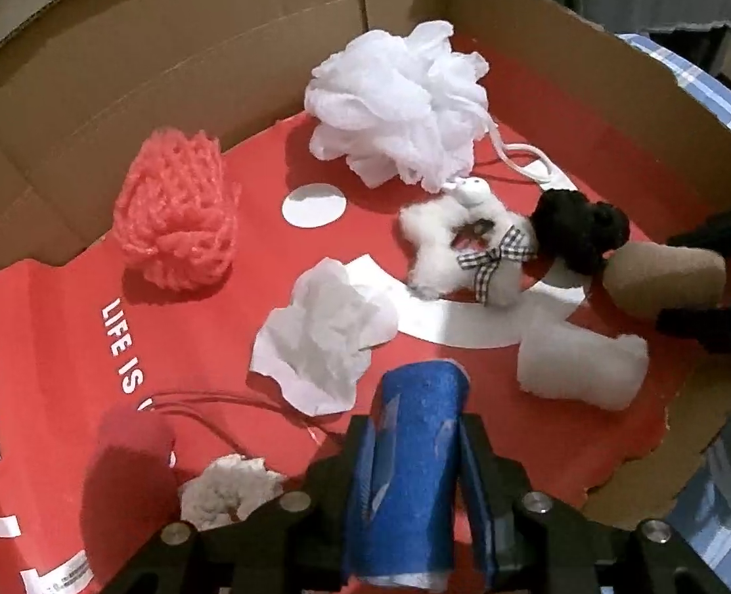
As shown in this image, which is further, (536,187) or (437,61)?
(536,187)

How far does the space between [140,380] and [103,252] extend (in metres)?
0.093

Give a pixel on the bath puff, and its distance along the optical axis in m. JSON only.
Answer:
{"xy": [400, 109], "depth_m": 0.160}

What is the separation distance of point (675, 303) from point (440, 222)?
105 millimetres

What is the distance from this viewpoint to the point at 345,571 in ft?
0.214

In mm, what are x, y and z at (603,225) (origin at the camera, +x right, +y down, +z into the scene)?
(95, -30, 140)

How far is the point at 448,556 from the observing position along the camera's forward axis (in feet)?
0.282

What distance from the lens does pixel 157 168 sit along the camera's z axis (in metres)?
0.152

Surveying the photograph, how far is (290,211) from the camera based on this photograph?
19.5cm

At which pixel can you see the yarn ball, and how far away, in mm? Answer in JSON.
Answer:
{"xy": [177, 214], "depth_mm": 146}

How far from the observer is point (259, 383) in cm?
15.3

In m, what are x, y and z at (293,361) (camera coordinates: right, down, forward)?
(-0.025, 0.022, 0.138)

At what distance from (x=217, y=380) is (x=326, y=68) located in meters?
0.149

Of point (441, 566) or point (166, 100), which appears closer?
point (441, 566)

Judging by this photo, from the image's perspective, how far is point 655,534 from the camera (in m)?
0.053

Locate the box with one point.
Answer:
[85, 86]

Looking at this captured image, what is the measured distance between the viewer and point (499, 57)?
215 millimetres

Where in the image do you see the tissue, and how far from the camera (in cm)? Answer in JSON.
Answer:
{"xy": [325, 339], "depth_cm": 14.1}

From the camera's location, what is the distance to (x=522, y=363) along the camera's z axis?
13.3 cm

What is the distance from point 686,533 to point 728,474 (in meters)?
0.036

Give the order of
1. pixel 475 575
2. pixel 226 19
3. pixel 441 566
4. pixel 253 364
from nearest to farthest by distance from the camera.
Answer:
1. pixel 441 566
2. pixel 475 575
3. pixel 253 364
4. pixel 226 19
